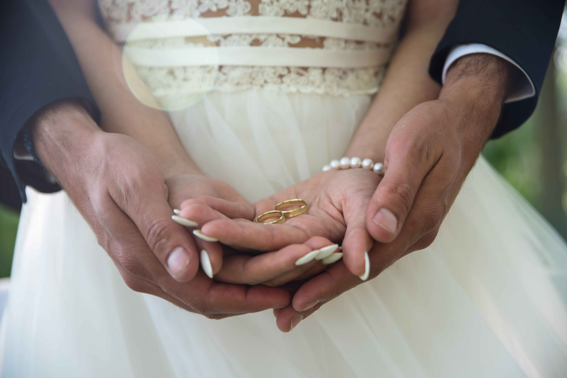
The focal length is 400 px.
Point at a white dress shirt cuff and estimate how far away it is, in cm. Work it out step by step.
Location: (517, 86)
Edges: (451, 49), (534, 91)
Apparent size = √((534 - 451)² + (91 - 49)²) = 93 px
True size ≈ 7.4 cm
Distance = focal length × true size / apparent size = 400 × 7.4 / 93 = 31.8 cm
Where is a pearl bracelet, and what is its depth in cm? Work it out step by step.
Location: (355, 164)
Edges: (324, 166), (383, 166)
Apparent size = 383 - 324 = 59 px
True size ≈ 4.5 cm
Distance = focal length × true size / apparent size = 400 × 4.5 / 59 = 30.5 cm
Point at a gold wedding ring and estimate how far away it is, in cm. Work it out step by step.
Location: (294, 210)
Edges: (274, 209), (307, 206)
Apparent size = √((307 - 274)² + (209 - 206)²) = 33 px
True size ≈ 2.3 cm
Distance = focal length × true size / apparent size = 400 × 2.3 / 33 = 27.9 cm
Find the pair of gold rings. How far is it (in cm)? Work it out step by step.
Location: (283, 213)
Edges: (256, 221), (307, 203)
Apparent size = √((307 - 256)² + (221 - 203)²) = 54 px
True size ≈ 3.6 cm
Distance = focal length × true size / apparent size = 400 × 3.6 / 54 = 26.7 cm
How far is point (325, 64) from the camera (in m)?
0.337
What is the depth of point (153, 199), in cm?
22.2
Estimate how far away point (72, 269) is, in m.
0.294
